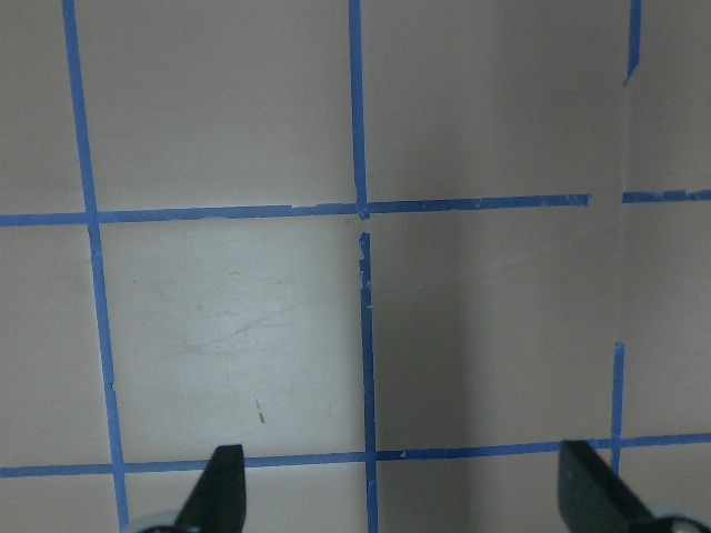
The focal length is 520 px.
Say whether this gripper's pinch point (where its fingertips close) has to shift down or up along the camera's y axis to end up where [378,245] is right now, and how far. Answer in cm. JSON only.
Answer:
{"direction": "up", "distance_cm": 7.8}

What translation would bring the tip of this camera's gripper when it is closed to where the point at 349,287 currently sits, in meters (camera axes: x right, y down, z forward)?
(-0.021, -0.040, 0.312)

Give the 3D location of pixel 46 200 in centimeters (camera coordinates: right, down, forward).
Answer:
(-27.4, -6.0, 45.1)

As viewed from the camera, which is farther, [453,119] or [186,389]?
[186,389]

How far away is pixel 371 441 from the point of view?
49.5 centimetres

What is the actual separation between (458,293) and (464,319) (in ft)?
0.083

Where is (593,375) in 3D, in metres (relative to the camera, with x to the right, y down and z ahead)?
(0.225, 0.103, 0.492)

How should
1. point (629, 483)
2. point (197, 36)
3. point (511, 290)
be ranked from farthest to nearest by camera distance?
1. point (629, 483)
2. point (511, 290)
3. point (197, 36)

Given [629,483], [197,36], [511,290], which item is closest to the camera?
[197,36]

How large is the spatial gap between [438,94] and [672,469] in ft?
1.416

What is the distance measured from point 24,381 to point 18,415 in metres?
0.035

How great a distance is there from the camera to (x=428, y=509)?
50.7cm

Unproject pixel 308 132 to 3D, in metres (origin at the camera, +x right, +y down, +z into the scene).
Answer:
(-0.044, -0.119, 0.450)

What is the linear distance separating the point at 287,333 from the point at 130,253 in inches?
6.18

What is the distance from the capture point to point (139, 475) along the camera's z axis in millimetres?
493

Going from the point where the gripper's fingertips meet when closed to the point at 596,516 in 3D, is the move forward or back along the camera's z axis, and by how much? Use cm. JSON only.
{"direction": "back", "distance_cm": 3.8}

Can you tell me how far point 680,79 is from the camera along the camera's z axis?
45.3cm

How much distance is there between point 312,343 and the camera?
1.571 feet

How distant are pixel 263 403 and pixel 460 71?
34.9cm

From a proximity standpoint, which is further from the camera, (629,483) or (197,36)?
(629,483)

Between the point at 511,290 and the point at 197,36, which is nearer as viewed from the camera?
the point at 197,36

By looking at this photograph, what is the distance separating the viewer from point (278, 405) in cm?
48.7

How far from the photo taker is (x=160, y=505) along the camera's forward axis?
1.633ft

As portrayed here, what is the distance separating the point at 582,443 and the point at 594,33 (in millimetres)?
420

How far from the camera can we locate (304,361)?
481 mm

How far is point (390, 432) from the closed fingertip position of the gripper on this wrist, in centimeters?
34.9

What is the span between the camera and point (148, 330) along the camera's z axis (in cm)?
47.2
